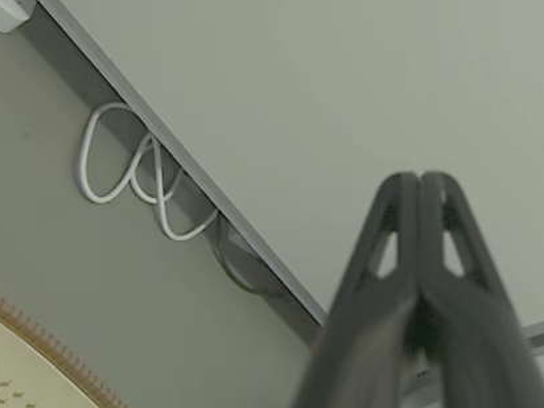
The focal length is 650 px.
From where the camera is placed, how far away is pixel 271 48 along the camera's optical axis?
68.9 centimetres

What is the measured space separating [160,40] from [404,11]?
0.848 feet

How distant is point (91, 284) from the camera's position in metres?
0.74

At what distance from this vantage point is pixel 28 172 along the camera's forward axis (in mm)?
722

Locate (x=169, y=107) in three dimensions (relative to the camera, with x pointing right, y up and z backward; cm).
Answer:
(-11.1, 10.9, -76.8)

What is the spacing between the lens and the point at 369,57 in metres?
0.67

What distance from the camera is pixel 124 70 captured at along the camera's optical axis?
74.8 centimetres

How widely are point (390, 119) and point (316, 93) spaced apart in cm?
8.6

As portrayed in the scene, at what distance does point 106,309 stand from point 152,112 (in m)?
0.22

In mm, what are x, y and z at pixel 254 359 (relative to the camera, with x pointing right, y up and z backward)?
(-20, -205, -912)

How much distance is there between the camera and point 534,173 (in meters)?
0.71

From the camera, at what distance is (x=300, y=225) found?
0.84 m

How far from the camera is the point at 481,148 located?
2.328 feet

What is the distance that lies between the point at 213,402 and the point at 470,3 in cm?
54.5

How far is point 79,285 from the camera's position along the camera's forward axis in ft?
2.38

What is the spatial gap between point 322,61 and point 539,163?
27.3 centimetres

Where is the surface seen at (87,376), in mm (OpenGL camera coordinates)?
(-122, -117, -496)
